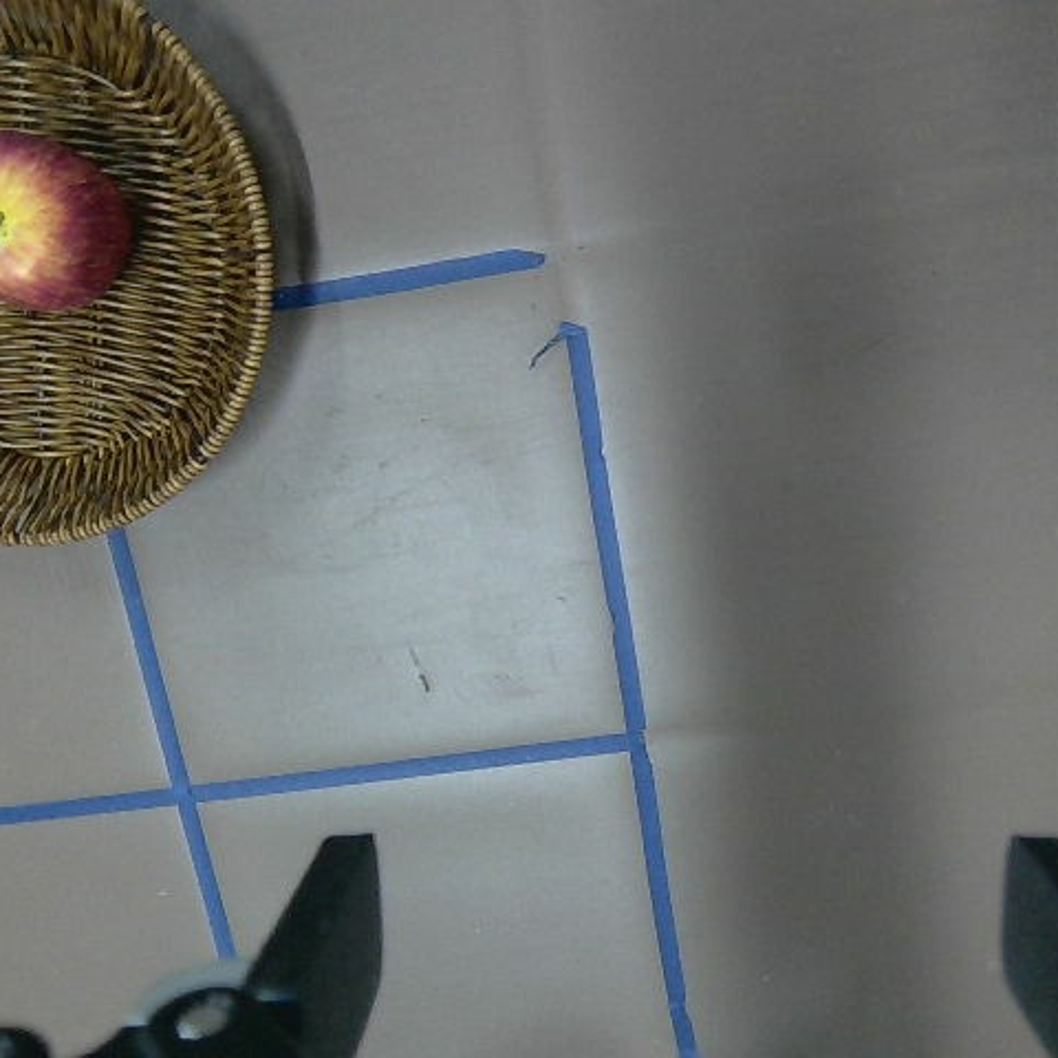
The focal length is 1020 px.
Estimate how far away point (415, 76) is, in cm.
43.9
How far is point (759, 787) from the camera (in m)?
0.502
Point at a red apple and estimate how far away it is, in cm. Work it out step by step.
Position in the image: (34, 232)
Edges: (4, 300), (65, 147)
Apparent size = √((65 - 4)² + (300 - 147)²) = 165 px
Actual size ≈ 6.6 cm
Depth = focal length · actual size / apparent size = 1020 · 6.6 / 165 = 40.8 cm
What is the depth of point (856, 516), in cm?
46.9
